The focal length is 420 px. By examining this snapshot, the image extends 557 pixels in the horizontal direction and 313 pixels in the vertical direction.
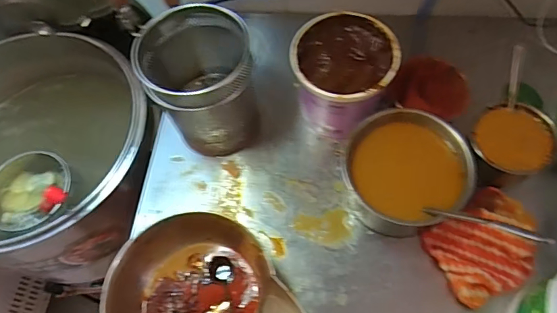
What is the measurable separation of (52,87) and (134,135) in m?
0.30

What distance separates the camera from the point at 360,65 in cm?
65.7

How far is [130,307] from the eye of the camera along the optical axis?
567mm

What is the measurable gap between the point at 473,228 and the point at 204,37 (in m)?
0.50

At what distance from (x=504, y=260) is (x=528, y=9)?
45.6 centimetres

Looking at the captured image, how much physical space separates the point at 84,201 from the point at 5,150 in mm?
341

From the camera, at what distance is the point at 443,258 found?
59.2 cm

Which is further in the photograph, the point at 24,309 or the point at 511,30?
the point at 24,309

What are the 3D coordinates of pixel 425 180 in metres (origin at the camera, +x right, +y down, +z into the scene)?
(0.240, 0.039, 0.687)

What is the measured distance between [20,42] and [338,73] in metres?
0.64

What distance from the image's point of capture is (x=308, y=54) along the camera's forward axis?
2.205 feet

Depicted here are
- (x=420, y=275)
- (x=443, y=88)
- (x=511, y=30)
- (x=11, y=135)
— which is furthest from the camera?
(x=11, y=135)

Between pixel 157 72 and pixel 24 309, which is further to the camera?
pixel 24 309

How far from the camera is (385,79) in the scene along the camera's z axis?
0.61 m

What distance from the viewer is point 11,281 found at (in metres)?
1.14

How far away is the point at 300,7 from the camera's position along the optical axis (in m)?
0.86

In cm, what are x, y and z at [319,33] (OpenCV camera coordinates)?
(6.6, -19.9, 68.6)

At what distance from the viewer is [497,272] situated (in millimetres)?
577

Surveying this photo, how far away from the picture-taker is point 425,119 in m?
0.62

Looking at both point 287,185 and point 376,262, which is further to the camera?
point 287,185

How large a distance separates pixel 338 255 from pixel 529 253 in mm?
267

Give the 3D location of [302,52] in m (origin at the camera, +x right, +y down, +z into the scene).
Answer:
(0.037, -0.162, 0.664)

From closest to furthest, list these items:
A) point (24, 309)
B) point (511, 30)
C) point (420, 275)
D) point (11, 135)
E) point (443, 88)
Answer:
1. point (420, 275)
2. point (443, 88)
3. point (511, 30)
4. point (11, 135)
5. point (24, 309)
